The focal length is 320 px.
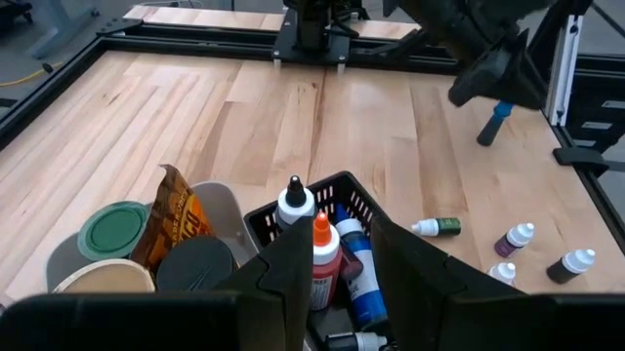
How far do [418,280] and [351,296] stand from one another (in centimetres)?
21.4

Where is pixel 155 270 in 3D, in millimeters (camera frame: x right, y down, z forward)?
(-96, 56, 190)

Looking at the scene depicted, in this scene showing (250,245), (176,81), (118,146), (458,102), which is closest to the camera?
(250,245)

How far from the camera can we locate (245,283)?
63 millimetres

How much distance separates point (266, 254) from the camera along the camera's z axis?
76 millimetres

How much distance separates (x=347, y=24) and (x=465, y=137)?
34.5 cm

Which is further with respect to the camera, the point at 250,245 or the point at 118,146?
the point at 118,146

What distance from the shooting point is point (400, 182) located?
1.233 ft

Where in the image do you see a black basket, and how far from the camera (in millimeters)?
[337, 184], 314 millimeters

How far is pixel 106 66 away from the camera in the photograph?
52.1 centimetres

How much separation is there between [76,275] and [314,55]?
44.7 cm

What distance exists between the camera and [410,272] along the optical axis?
0.073 m

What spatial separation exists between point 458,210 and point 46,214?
450 mm

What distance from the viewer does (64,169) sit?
0.378 metres

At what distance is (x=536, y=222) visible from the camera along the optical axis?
13.57 inches

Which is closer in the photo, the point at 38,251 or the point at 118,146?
the point at 38,251

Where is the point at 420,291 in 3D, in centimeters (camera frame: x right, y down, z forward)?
(2.3, 2.5, 6.8)

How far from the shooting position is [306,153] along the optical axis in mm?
404
